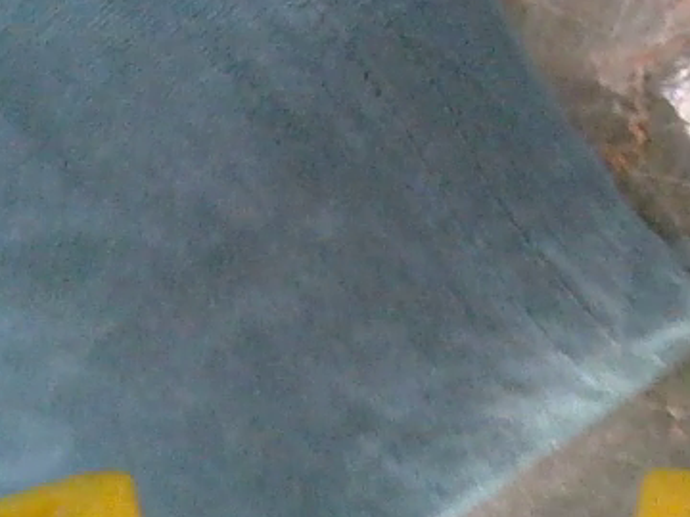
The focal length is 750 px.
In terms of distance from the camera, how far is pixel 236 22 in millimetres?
88

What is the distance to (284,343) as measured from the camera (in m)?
0.107

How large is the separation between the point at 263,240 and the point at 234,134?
15 mm

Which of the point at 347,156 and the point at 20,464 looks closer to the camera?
the point at 347,156

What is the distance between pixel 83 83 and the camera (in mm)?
93

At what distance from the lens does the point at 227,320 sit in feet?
0.348

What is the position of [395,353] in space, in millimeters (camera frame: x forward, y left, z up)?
(106, -7, -13)

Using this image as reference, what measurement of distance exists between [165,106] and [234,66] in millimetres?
10

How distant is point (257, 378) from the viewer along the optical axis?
11.0 centimetres

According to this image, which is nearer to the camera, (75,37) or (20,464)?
(75,37)

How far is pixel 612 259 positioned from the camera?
0.315 ft

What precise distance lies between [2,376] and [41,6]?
2.17 inches

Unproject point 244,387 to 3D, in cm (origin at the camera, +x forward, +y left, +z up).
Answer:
(11.1, 1.5, -1.9)

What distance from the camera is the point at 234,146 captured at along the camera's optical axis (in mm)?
95

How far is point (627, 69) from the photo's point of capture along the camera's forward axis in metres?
0.086

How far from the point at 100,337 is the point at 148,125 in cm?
3.3

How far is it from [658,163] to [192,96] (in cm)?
5.8

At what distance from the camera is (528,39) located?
8.5cm

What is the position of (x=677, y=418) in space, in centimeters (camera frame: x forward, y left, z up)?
(10.7, -4.8, -2.3)

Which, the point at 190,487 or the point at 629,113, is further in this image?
the point at 190,487
